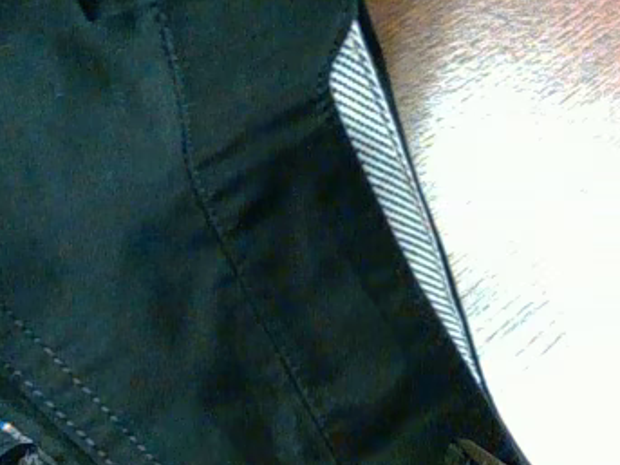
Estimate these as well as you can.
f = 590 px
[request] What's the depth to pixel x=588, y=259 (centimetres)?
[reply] approximately 24.4 cm
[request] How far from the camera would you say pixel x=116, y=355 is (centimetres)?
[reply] approximately 15.2 cm
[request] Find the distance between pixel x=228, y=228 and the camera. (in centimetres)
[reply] approximately 16.4 cm
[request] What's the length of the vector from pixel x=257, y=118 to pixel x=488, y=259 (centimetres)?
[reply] approximately 10.5 cm
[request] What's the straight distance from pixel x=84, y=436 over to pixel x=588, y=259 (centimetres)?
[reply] approximately 20.0 cm
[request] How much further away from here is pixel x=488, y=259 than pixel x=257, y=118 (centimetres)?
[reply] approximately 5.7 cm
